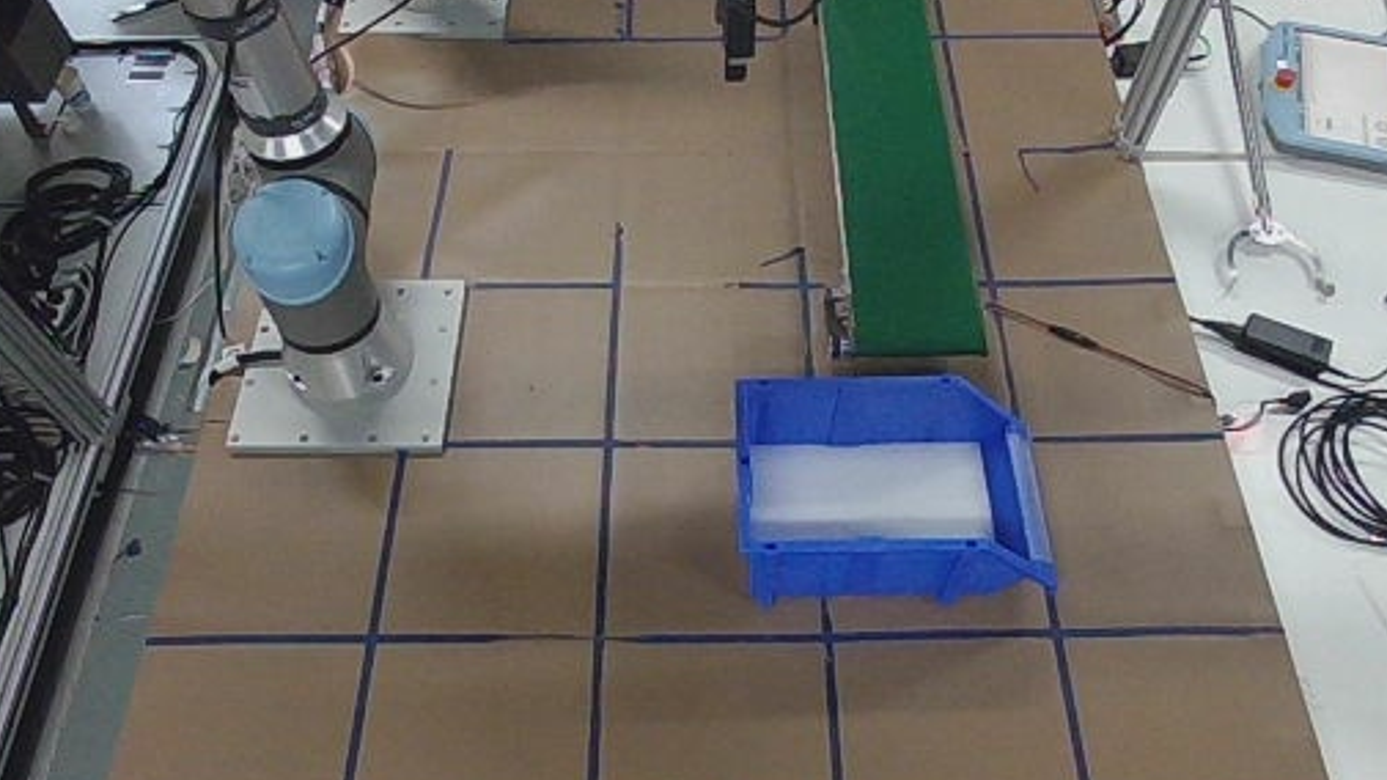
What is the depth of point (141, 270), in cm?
217.7
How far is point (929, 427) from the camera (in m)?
1.120
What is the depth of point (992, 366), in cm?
122.7
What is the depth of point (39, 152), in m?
2.345
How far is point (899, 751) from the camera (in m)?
1.001
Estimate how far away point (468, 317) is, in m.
1.265
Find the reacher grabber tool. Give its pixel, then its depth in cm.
(1264, 229), 142.7 cm
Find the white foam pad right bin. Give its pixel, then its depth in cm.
(795, 490), 111.3 cm
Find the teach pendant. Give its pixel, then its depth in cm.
(1336, 94), 153.0 cm
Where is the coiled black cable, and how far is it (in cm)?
(1314, 451), 124.9 cm
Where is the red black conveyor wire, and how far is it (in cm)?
(1064, 333), 125.6 cm
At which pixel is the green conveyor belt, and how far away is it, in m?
(910, 278), 1.211 m
